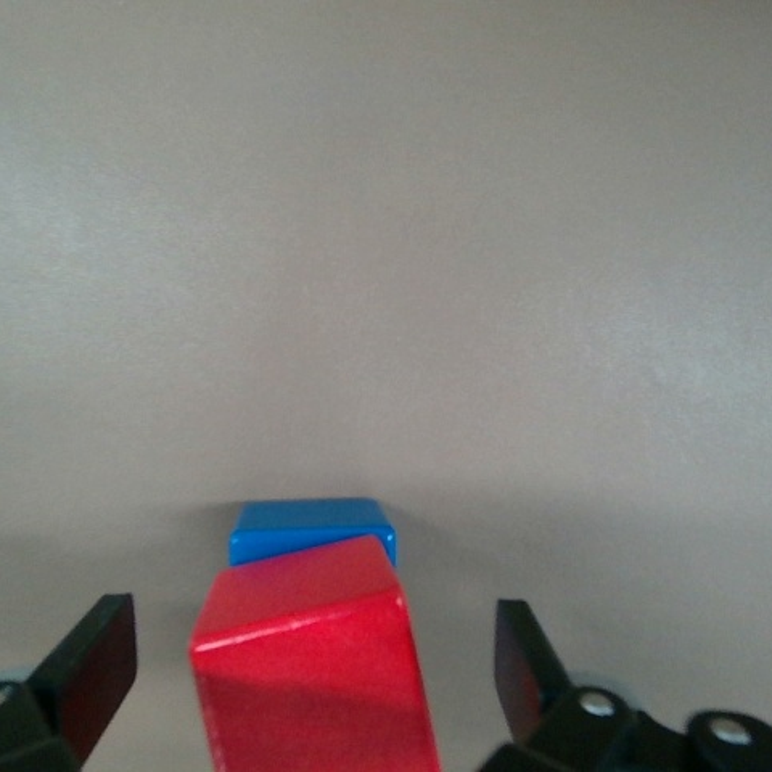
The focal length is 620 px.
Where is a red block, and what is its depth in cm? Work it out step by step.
Pixel: (303, 650)
Edges: (200, 696), (414, 651)
Span in the image = sqrt((414 - 200)^2 + (696 - 651)^2) = 219 px
Physical span: about 4.9 cm
Depth = focal length * physical span / span in the image = 620 * 4.9 / 219 = 13.9 cm
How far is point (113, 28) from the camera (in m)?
0.221
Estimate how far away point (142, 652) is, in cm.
22.8
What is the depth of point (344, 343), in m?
0.233
